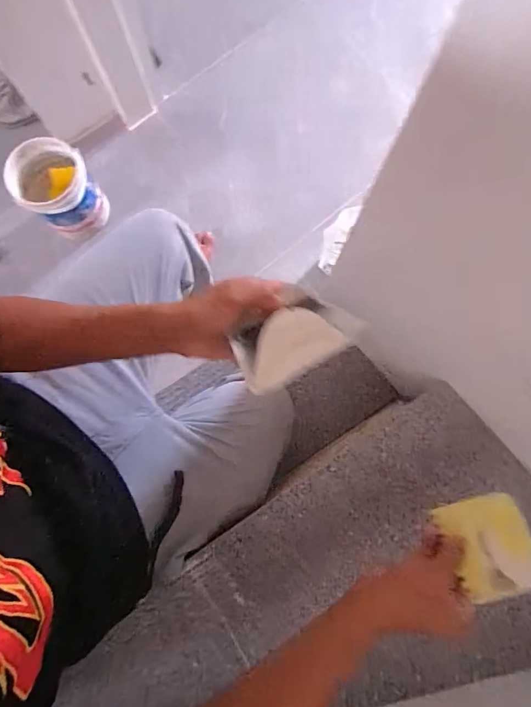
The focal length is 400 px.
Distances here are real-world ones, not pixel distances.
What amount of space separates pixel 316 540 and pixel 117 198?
106.2cm

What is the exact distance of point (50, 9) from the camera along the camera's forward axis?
36.29 inches

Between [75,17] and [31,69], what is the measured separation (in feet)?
0.69

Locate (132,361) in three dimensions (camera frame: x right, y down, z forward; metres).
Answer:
(-0.183, 0.010, 0.550)

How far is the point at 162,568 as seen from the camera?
51.6cm

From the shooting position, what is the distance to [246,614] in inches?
20.37

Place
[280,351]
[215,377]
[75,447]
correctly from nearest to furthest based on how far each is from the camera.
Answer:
[280,351]
[75,447]
[215,377]

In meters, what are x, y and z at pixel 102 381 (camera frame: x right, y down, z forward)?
(-0.210, 0.036, 0.518)

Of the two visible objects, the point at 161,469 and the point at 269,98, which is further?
the point at 269,98

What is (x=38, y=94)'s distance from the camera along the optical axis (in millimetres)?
1097

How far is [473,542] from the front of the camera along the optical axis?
40.6 centimetres

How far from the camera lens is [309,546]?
532 millimetres

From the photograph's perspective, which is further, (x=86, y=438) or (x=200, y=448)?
(x=200, y=448)

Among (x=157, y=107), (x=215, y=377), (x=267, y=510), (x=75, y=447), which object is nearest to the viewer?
(x=75, y=447)

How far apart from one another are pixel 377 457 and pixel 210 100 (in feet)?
3.73

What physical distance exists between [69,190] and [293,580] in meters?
0.93

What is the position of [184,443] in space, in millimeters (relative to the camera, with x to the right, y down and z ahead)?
(-111, 121, 551)

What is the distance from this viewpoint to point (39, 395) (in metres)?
0.49

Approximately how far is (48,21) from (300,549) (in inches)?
50.01

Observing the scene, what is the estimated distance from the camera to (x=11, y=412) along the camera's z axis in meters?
0.46

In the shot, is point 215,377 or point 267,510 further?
point 215,377

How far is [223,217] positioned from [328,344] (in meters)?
0.96

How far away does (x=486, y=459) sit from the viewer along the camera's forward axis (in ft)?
1.78
